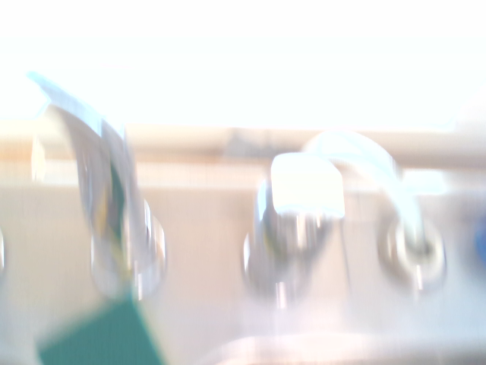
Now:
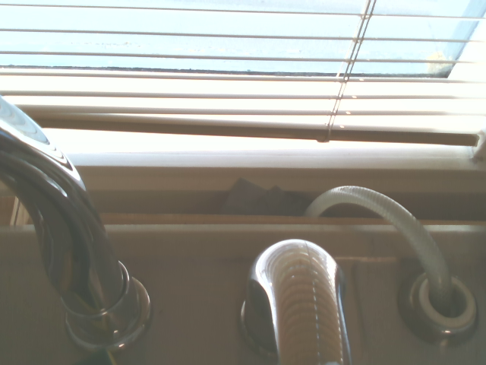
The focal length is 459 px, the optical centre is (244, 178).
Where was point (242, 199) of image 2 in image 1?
[232, 153]
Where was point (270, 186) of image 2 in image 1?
[259, 141]
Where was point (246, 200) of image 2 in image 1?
[236, 153]
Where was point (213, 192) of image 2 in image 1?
[205, 145]
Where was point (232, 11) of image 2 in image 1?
out of view
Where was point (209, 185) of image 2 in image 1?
[201, 139]
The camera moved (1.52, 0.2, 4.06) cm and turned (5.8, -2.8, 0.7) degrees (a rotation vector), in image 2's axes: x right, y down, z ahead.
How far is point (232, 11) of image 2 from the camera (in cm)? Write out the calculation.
Match in image 1: out of view, so can't triangulate
Estimated depth: about 44.0 cm
